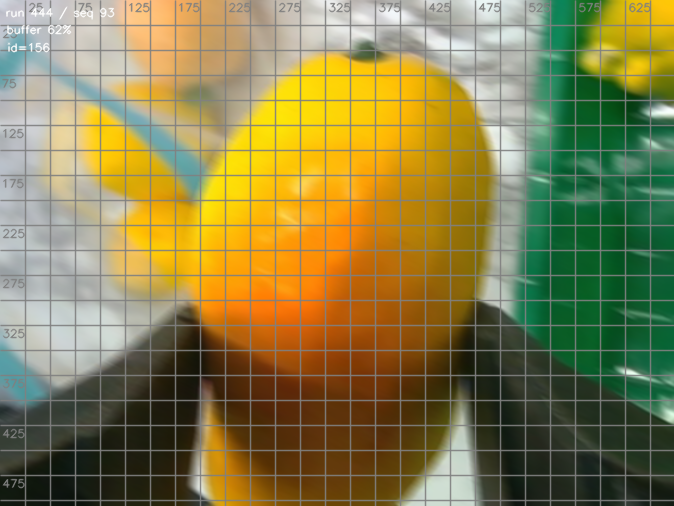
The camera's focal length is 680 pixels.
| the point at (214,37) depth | 39.4 centimeters |
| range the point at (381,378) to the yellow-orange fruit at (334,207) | 3.3 centimeters |
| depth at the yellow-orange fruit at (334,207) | 11.3 centimeters |
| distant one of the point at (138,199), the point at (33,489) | the point at (138,199) |
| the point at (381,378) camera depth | 12.4 centimeters |
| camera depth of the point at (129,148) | 40.3 centimeters |
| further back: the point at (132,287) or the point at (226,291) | the point at (132,287) |
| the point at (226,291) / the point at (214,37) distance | 30.5 centimeters |
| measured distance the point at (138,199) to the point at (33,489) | 37.0 centimeters |
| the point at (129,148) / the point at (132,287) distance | 8.1 centimeters |
